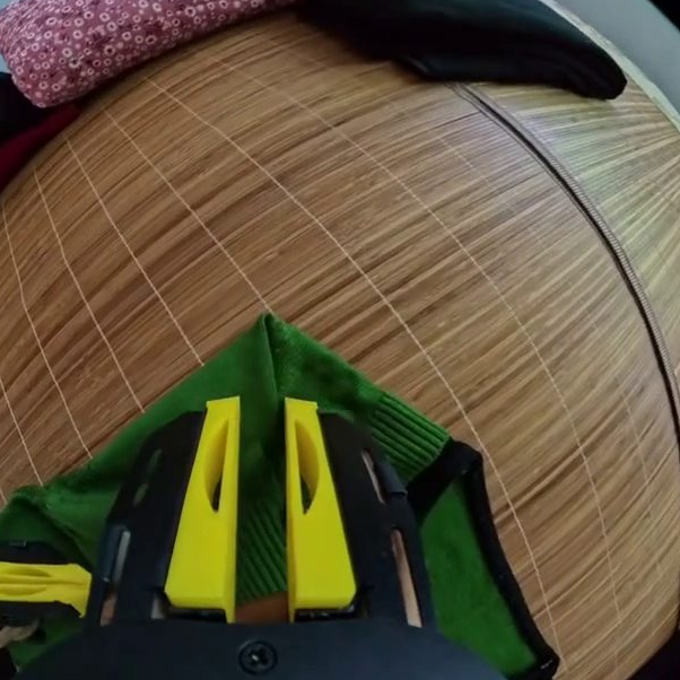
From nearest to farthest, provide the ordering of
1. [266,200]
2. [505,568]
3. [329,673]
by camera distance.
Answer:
[329,673], [505,568], [266,200]

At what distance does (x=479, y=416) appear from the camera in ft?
0.636

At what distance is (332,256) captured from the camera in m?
0.216

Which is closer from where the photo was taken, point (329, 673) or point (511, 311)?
point (329, 673)

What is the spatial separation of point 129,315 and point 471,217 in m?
0.266

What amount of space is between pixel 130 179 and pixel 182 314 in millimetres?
165

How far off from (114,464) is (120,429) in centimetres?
3.7

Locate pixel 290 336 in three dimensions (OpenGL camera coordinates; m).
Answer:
(-0.029, 0.003, -0.191)

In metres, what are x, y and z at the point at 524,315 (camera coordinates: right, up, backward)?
(0.131, 0.023, -0.211)

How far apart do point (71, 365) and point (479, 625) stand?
38.0 cm

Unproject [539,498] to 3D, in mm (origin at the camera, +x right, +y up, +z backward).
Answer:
(146, -97, -182)

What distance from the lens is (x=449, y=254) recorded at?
219 millimetres

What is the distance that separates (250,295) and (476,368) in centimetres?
15.6

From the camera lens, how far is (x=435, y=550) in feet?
0.551

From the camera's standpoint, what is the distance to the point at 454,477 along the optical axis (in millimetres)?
177

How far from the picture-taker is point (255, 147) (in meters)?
0.245

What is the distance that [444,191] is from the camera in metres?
0.233

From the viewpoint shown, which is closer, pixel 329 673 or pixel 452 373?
pixel 329 673

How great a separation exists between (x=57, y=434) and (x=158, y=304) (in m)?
0.143

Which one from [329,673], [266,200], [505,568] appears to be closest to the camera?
[329,673]

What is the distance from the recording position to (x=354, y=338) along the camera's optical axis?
20.3 cm

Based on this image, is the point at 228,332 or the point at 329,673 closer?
the point at 329,673

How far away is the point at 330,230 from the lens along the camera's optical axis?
22.2 centimetres
